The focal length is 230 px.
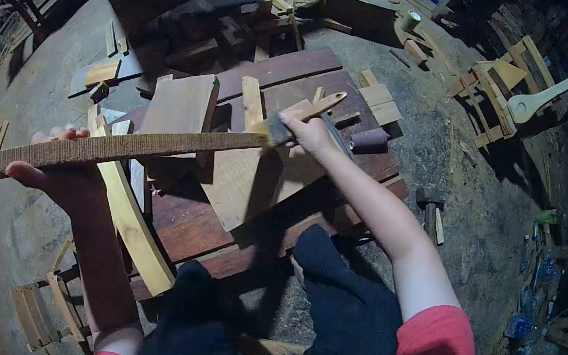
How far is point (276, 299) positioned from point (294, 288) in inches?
2.30

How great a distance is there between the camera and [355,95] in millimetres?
631

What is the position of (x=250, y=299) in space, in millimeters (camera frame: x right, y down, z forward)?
(-87, 337, 570)

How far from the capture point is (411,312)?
7.33 inches

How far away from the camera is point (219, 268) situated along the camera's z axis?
48.8cm

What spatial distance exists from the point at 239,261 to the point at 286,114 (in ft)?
1.110

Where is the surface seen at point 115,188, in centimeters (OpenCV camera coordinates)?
(-37.9, 2.1, 42.1)

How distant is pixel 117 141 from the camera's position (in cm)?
17.6

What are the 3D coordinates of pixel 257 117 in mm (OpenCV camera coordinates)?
(-63, -143, 538)

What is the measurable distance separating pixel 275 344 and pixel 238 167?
467 mm

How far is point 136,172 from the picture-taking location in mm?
482

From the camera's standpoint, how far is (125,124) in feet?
1.701

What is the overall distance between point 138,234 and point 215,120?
1.087 ft

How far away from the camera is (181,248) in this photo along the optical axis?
19.13 inches

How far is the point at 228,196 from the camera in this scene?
0.468 meters

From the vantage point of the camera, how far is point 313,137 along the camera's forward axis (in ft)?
1.229
